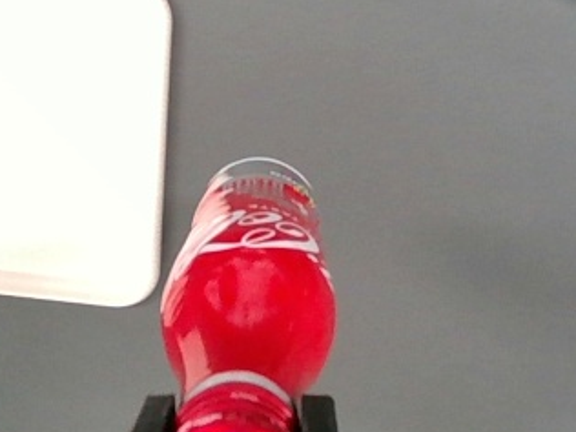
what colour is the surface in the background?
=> grey
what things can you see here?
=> a bottle between dark gripper tips and a pale tray-like object on a plain surface.
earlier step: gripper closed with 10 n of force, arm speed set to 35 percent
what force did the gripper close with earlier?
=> 10 n
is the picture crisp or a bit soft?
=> a bit soft and grainy
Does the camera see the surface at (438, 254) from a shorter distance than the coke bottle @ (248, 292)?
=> no
